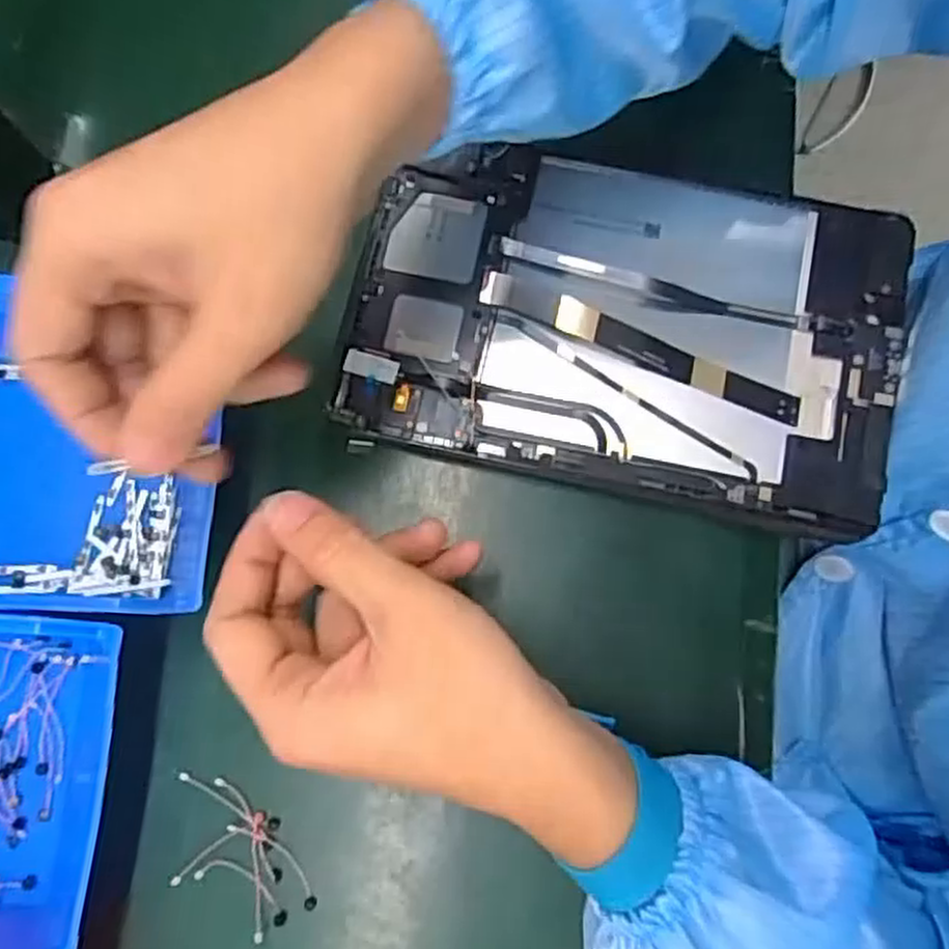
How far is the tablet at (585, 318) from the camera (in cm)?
36.0
